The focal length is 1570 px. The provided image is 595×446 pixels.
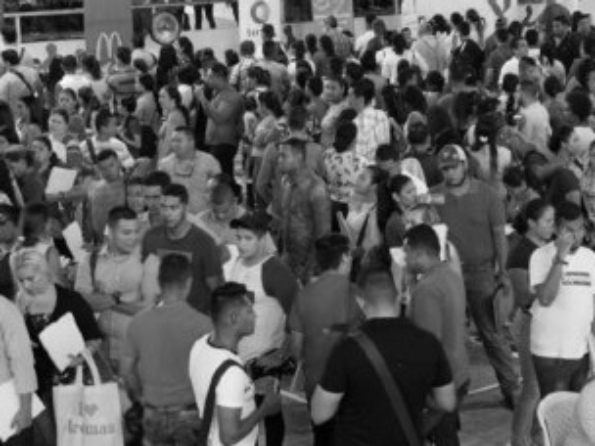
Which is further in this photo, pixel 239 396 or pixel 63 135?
pixel 63 135

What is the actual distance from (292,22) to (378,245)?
13051 mm

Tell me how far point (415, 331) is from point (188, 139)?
4617 millimetres

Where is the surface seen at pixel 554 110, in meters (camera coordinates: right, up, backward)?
(2.05, 0.90, -12.51)

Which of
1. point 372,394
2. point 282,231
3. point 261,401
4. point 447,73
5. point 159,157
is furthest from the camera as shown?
point 447,73

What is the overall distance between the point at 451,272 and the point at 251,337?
106cm

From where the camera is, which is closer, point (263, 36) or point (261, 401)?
point (261, 401)

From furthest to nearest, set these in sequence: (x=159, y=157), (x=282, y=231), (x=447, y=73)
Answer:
(x=447, y=73), (x=159, y=157), (x=282, y=231)

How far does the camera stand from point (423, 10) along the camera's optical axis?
18.7 metres

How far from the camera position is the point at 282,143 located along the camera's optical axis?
1028 centimetres

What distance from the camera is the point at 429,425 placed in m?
6.59

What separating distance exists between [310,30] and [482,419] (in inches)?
458

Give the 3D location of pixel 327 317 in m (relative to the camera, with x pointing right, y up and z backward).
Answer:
(0.14, -0.45, -7.47)

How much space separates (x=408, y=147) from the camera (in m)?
11.1

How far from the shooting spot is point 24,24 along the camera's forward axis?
21.0 m

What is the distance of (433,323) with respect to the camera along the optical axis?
7376 millimetres

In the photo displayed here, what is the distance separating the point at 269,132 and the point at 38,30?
10.0m

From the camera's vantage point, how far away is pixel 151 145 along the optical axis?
12.6 m

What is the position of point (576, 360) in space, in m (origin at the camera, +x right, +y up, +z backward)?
(1.43, -0.71, -7.99)

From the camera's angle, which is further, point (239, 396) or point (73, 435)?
point (73, 435)

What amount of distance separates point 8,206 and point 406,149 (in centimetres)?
352

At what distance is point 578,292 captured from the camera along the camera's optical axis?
26.0 feet

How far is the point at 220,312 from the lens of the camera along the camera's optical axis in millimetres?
6218
